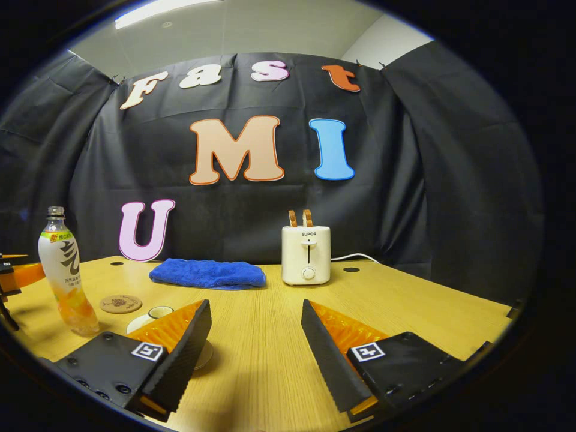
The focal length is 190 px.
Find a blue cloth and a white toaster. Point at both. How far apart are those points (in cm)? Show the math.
Blue cloth: pixel (233, 276), depth ≈ 46.0 cm
White toaster: pixel (305, 239), depth ≈ 44.5 cm
Offset in the image plane ≈ 20.8 cm
Depth offset = 46.0 − 44.5 = 1.5 cm
Straight-line distance = √(offset in the image plane² + depth offset²) = √(20.8² + 1.5²) = 20.9 cm
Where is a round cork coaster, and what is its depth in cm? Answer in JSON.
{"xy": [118, 303], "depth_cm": 27.0}
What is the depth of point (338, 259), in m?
0.682
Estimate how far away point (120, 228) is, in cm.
76.3
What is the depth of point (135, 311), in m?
0.267
